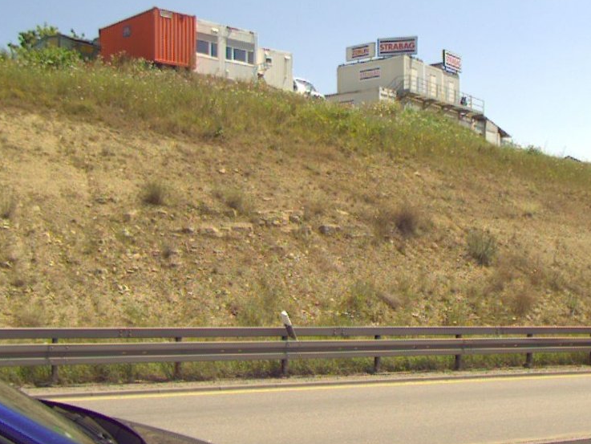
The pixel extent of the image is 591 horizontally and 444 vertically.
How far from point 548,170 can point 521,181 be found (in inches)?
103

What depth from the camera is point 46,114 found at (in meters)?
24.2

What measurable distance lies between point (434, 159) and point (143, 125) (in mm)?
11925

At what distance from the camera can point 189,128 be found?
2620 centimetres

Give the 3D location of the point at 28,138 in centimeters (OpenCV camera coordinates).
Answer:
(-745, -221, 2246)

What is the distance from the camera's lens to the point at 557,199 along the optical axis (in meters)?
32.2

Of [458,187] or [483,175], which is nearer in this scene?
[458,187]

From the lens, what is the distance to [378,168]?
28.7 m

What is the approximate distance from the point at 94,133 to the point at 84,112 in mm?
1314

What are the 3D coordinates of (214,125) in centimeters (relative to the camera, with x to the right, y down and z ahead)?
(-268, -304, 2665)

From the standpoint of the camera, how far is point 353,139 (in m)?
29.7

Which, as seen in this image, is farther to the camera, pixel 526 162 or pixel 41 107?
pixel 526 162

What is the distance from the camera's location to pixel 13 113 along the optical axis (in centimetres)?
2336

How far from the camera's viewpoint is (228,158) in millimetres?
25347

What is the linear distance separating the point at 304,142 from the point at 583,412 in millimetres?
19182

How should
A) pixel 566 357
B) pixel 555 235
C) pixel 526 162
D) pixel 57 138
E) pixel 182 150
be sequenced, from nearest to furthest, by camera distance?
pixel 566 357, pixel 57 138, pixel 182 150, pixel 555 235, pixel 526 162

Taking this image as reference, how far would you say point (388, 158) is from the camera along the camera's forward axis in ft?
97.5

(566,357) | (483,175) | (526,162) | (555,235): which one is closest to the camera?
(566,357)

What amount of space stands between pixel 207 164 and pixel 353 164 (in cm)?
593

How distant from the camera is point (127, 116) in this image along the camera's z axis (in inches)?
1003

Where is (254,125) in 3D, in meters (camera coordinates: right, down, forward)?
(-1.43, -3.21, 28.16)

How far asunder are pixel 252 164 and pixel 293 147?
102 inches

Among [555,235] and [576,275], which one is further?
[555,235]
